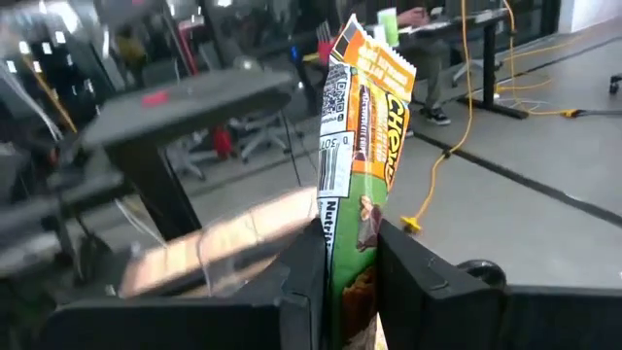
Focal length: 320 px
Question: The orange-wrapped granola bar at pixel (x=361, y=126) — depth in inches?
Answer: Roughly 3.5 in.

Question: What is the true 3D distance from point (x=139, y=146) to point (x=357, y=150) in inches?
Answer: Roughly 26.3 in.

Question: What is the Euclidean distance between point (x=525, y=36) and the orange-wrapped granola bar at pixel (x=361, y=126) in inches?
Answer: Roughly 203.2 in.

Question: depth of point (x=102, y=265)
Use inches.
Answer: Roughly 16.1 in.

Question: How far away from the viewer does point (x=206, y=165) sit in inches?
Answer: Roughly 113.7 in.

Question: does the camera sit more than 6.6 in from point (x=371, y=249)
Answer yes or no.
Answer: No.

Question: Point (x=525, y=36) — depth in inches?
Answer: Roughly 160.5 in.

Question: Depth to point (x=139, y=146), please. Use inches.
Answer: Roughly 25.1 in.

